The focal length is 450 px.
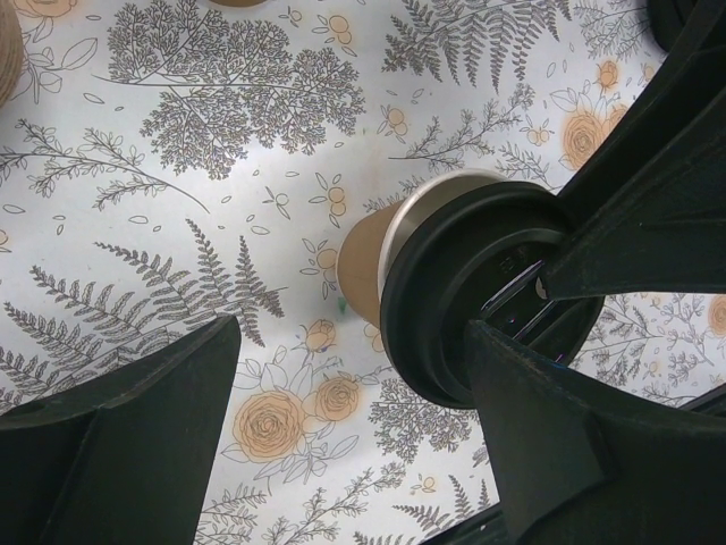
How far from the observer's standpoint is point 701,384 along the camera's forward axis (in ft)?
1.274

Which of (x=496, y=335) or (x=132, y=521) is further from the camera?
(x=496, y=335)

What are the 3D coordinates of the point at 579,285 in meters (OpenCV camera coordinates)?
(0.074, 0.003, 0.146)

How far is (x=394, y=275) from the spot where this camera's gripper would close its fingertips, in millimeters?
24

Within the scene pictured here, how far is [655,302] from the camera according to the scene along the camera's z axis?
1.181 feet

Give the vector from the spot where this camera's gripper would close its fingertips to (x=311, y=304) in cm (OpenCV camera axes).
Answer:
(-2.3, -0.2, 10.4)

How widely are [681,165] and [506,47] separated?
21.2 centimetres

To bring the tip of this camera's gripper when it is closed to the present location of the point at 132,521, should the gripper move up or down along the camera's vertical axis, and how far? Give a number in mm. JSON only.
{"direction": "down", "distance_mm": 27}

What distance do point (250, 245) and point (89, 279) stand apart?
7.9 centimetres

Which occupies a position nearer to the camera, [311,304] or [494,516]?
[311,304]

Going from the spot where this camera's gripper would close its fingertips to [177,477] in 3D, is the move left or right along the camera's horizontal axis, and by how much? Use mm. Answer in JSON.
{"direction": "left", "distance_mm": 39}

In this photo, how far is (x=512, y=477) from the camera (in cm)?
10.5

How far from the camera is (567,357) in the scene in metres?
0.173

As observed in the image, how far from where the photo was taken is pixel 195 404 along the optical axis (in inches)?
4.38

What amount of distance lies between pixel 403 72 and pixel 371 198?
79 mm

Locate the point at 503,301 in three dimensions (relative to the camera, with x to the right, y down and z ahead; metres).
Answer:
(0.052, 0.009, 0.154)

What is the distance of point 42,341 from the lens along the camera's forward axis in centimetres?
20.6

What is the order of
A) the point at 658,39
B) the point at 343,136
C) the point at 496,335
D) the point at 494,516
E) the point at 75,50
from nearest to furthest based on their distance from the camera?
the point at 496,335, the point at 75,50, the point at 343,136, the point at 494,516, the point at 658,39

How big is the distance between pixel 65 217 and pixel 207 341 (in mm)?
137

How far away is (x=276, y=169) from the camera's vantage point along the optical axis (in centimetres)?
24.2

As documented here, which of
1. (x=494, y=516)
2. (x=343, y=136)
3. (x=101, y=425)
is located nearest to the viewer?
(x=101, y=425)

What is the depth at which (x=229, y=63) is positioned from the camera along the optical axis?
0.229m

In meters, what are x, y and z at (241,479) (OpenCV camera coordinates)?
(-0.062, 0.112, 0.244)

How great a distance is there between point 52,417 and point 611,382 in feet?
1.244

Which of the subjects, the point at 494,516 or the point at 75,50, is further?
the point at 494,516

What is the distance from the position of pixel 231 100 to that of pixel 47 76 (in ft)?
0.270

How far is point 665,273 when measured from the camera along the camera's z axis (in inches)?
5.43
